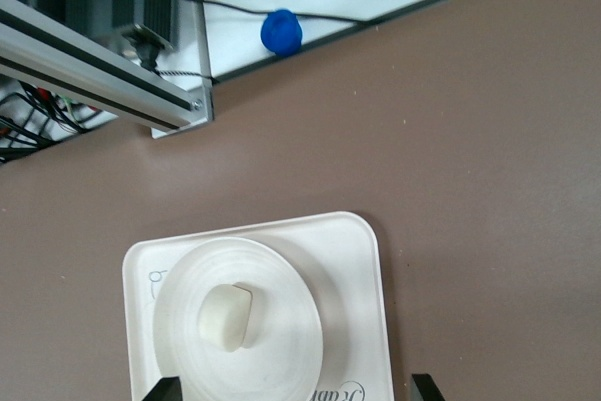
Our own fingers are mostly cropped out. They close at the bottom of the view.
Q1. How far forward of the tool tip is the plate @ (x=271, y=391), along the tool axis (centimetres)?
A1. 21.3 centimetres ahead.

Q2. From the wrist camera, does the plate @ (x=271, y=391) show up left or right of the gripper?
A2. I'd say left.

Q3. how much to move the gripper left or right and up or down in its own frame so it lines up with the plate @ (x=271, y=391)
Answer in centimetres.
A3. It's 3.8 centimetres left and 11.7 centimetres down in the gripper's frame.

